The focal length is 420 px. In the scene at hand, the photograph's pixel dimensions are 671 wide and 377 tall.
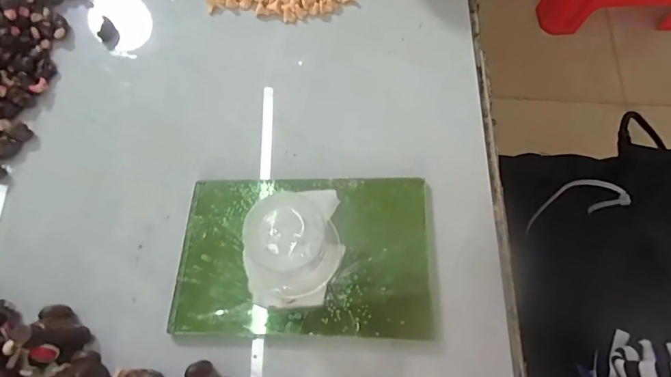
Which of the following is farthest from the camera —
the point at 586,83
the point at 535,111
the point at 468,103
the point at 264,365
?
the point at 586,83

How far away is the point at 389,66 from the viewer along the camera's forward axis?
0.214m

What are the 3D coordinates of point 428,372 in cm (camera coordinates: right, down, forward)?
(3.6, 7.2, 16.6)

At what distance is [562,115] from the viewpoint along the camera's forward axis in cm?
101.4

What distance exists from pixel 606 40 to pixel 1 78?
143.1 centimetres

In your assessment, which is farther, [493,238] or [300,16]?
[300,16]

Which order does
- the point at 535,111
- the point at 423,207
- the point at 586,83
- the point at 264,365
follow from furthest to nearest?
the point at 586,83 > the point at 535,111 > the point at 423,207 > the point at 264,365

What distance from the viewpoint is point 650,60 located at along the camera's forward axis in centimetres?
120.1

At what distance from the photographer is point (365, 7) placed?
22.4 cm

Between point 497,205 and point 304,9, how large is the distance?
13.6 centimetres

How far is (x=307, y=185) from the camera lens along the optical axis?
0.606 feet

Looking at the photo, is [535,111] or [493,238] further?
[535,111]

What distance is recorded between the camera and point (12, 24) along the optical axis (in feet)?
0.653

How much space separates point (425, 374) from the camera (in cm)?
16.6

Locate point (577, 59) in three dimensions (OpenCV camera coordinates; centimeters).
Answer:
(72.2, -38.4, 126.7)

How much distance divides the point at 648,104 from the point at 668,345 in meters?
1.272

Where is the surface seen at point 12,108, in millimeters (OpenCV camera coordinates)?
(-147, -36, 193)

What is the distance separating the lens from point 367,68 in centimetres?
21.4

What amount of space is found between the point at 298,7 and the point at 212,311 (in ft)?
0.499

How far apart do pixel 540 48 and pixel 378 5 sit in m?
1.250

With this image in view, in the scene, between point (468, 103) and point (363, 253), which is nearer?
point (363, 253)

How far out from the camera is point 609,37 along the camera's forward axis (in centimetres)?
121.1

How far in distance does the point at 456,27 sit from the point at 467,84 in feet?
0.104
